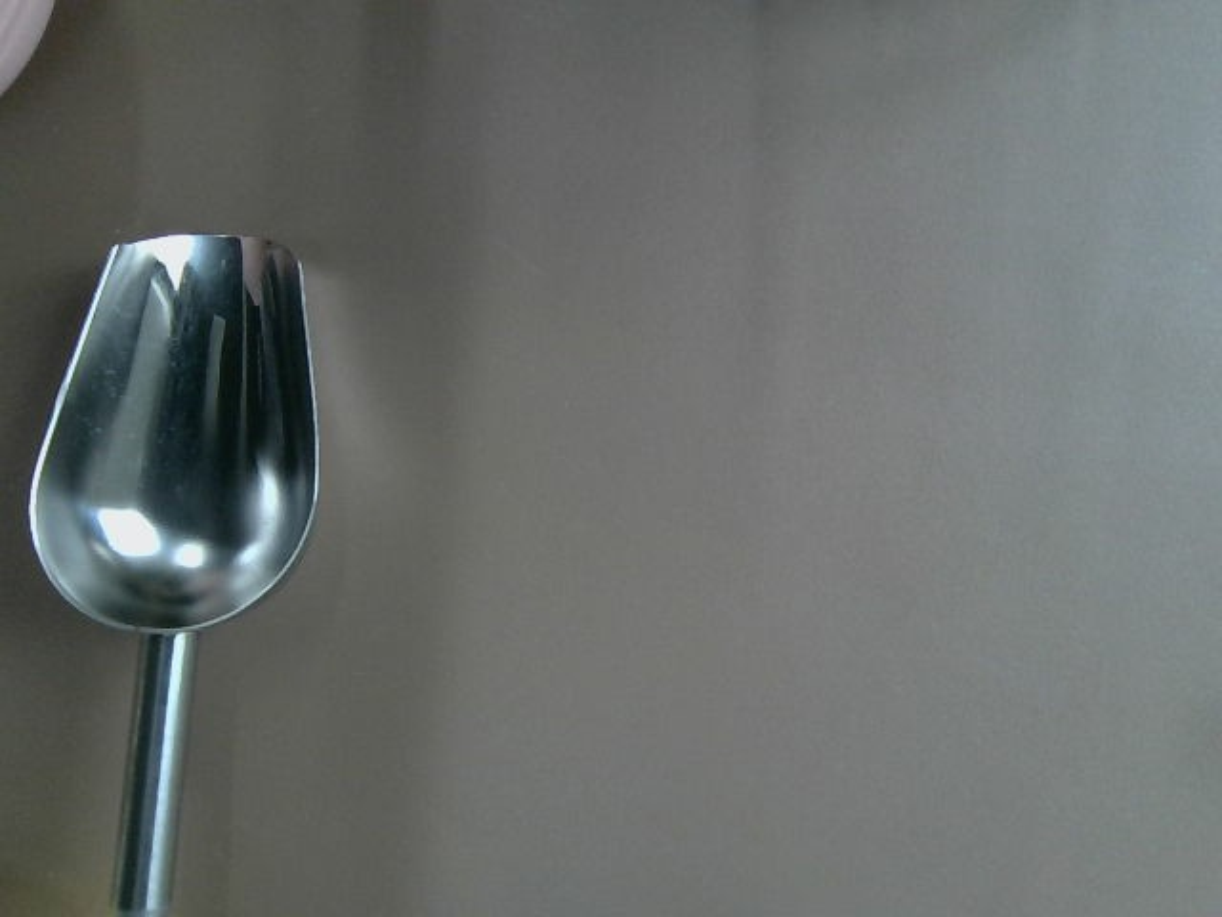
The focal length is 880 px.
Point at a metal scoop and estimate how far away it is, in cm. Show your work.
Position in the image: (182, 459)
Opposite edges: (31, 528), (258, 599)
Apparent span = √((258 − 31)² + (599 − 528)²) = 238 px
True span ≈ 7.9 cm
Depth = focal length × true span ÷ apparent span = 880 × 7.9 ÷ 238 = 29.2 cm
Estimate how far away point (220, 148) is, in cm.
34.1
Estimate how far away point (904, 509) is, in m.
0.353
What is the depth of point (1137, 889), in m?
0.360
